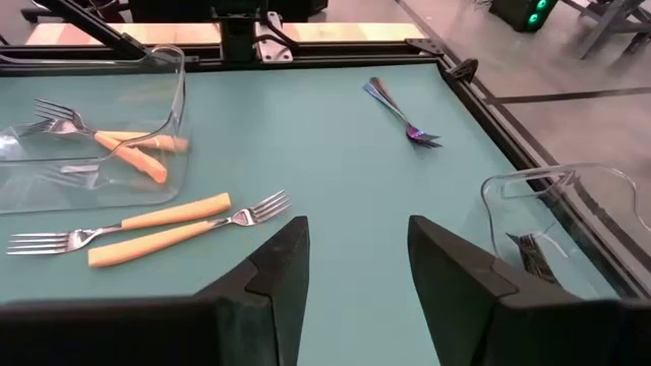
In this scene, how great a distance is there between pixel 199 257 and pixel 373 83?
1.321 ft

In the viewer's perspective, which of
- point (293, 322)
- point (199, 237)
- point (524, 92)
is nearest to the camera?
point (293, 322)

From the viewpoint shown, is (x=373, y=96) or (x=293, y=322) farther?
(x=373, y=96)

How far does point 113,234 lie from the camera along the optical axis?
337mm

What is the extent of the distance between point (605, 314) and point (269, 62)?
58.5 centimetres

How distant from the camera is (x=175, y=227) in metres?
0.352

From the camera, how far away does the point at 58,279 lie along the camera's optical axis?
306mm

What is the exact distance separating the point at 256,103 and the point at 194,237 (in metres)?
0.242

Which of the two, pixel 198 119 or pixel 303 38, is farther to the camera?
pixel 303 38

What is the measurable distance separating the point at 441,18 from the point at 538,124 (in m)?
1.598

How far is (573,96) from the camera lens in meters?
2.445

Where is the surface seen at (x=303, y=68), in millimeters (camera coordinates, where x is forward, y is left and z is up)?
(586, 40, 205)

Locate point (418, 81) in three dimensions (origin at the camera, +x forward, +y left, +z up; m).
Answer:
(0.599, -0.167, 0.186)

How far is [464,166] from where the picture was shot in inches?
18.30

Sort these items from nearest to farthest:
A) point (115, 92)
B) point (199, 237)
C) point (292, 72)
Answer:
point (199, 237) < point (115, 92) < point (292, 72)

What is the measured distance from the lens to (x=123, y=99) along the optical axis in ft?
1.534

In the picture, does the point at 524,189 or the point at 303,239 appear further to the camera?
the point at 524,189

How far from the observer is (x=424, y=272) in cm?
9.1

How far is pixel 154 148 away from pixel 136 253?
143 millimetres

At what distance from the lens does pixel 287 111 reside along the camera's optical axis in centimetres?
50.3

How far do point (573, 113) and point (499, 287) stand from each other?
284.0 centimetres

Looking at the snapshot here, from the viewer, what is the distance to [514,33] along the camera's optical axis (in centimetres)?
311.1

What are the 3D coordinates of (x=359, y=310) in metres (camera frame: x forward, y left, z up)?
(0.317, -0.032, -0.122)
